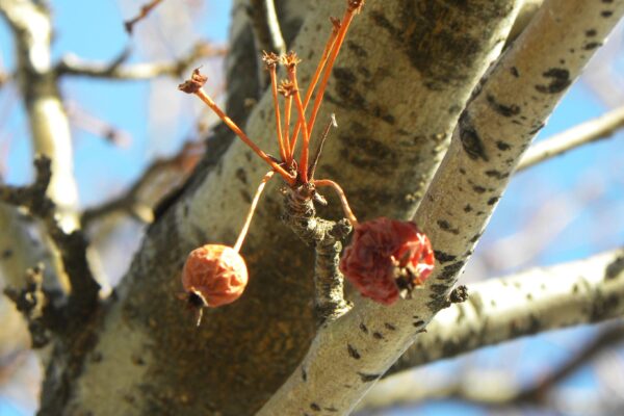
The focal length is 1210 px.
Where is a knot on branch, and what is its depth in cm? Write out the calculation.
Position in the image: (322, 248)
Edge pixels: (302, 185), (338, 316)
Apparent span = sqrt((338 - 302)**2 + (316 - 185)**2) = 136 px
Real span ~ 1.9 cm
Depth = focal length * real span / apparent span = 1210 * 1.9 / 136 = 16.9 cm
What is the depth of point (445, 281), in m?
0.167
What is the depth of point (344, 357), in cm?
17.8
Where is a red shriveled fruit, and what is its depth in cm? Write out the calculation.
Position in the image: (387, 259)
Edge pixels: (340, 269), (432, 250)
Apparent span = sqrt((432 - 340)**2 + (269 - 250)**2) = 94 px
Real span ~ 1.2 cm
Depth = focal length * real span / apparent span = 1210 * 1.2 / 94 = 15.4 cm
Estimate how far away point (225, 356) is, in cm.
23.0
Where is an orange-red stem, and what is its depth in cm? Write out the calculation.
Position in the image: (313, 85)
Edge pixels: (290, 156), (334, 29)
Apparent span = sqrt((334 - 290)**2 + (156 - 29)**2) = 134 px
Real span ~ 1.8 cm
Depth = focal length * real span / apparent span = 1210 * 1.8 / 134 = 16.3 cm
